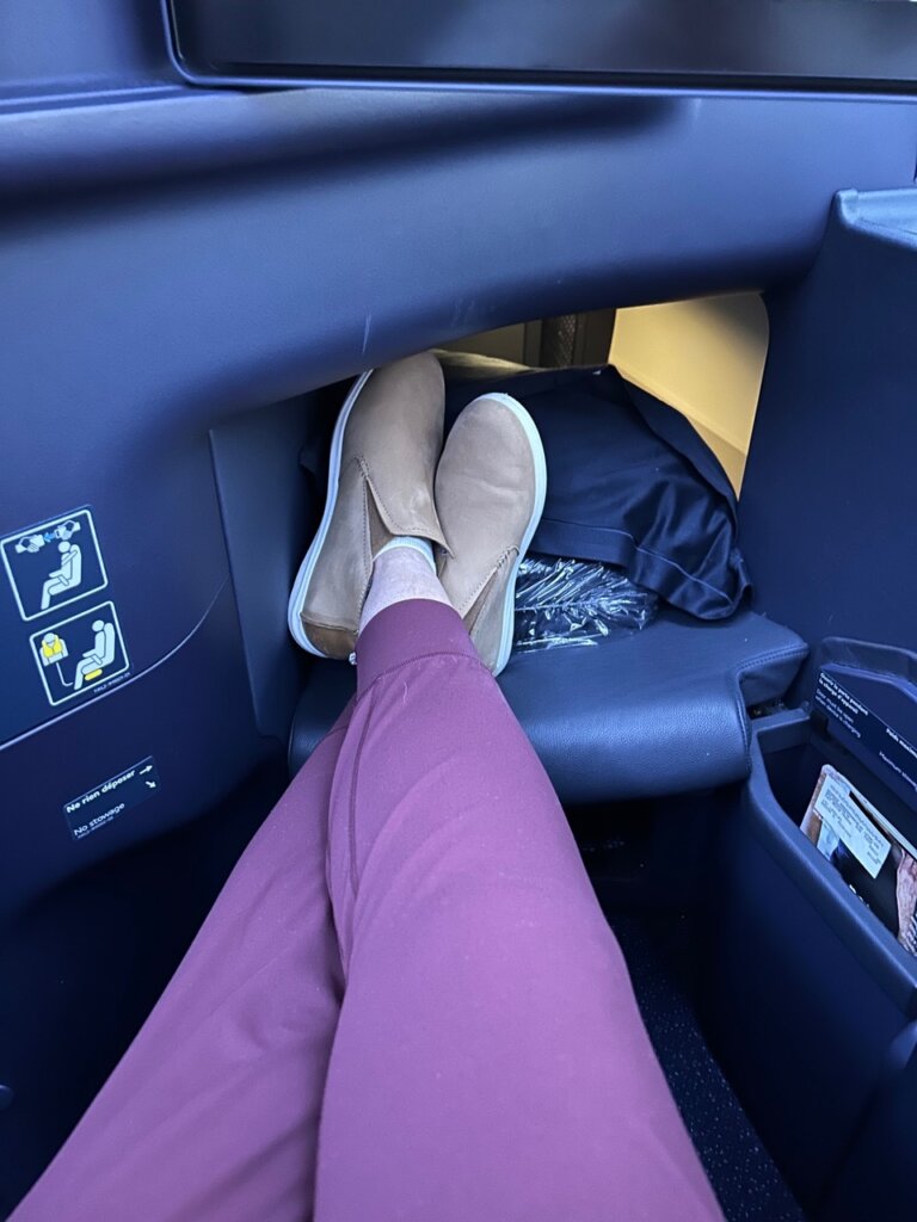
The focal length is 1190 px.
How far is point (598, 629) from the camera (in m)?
1.061
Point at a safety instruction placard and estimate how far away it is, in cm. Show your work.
Position in the image: (80, 653)
Endpoints: (43, 683), (117, 622)
Size in pixels = √((117 − 43)² + (683 − 622)²) = 96 px
True size ≈ 6.3 cm
Depth = focal length × true size ÷ size in pixels = 1190 × 6.3 ÷ 96 = 78.1 cm
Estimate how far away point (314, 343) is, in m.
0.805
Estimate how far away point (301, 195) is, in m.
0.754
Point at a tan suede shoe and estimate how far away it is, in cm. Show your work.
Position in the image: (370, 497)
Endpoints: (312, 653), (426, 352)
Size in pixels = √((426 − 312)² + (653 − 352)²) = 322 px
True size ≈ 29.2 cm
Depth = focal length × true size ÷ size in pixels = 1190 × 29.2 ÷ 322 = 107.9 cm
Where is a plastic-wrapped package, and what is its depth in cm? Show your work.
Position in the image: (576, 603)
Endpoints: (516, 603), (656, 604)
Size in pixels = √((656 − 516)² + (604 − 603)²) = 140 px
True size ≈ 12.5 cm
Depth = focal length × true size ÷ size in pixels = 1190 × 12.5 ÷ 140 = 106.2 cm
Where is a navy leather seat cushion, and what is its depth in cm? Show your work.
Position in the image: (620, 704)
Endpoints: (294, 729), (785, 690)
Size in pixels = √((785 − 294)² + (729 − 690)²) = 493 px
True size ≈ 40.6 cm
Depth = focal length × true size ÷ size in pixels = 1190 × 40.6 ÷ 493 = 98.0 cm
